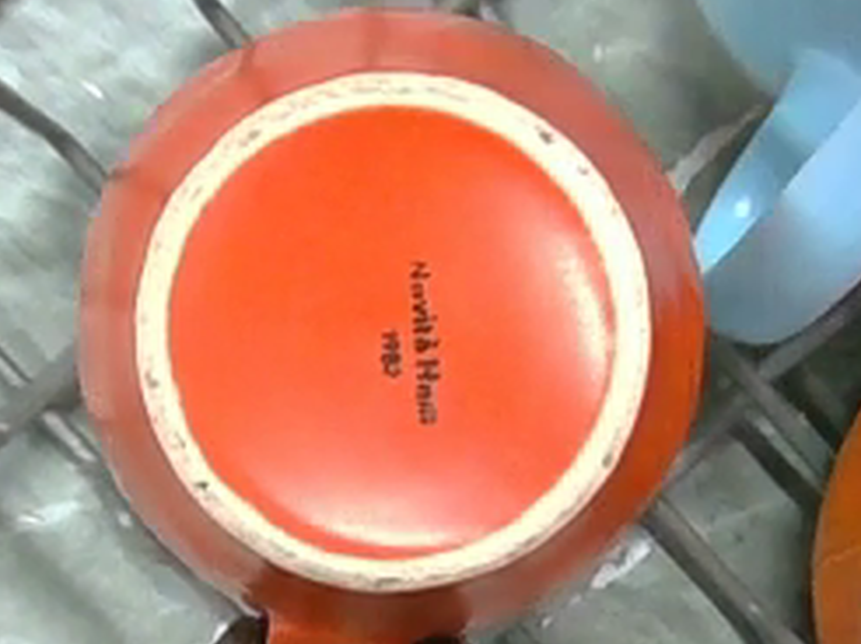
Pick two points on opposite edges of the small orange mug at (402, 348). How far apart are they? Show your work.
Real size ~ 4.9 cm
Endpoints: (249, 45), (532, 604)
Size in pixels = sqrt((532 - 249)**2 + (604 - 45)**2) = 627 px
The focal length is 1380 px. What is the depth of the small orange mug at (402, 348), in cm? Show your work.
Distance from the camera = focal length * real size / size in pixels = 1380 * 4.9 / 627 = 10.8 cm
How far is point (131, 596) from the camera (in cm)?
21.3
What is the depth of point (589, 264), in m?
0.100
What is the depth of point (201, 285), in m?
0.099
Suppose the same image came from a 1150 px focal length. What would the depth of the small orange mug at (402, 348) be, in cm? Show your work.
Distance from the camera = focal length * real size / size in pixels = 1150 * 4.9 / 627 = 9.0 cm
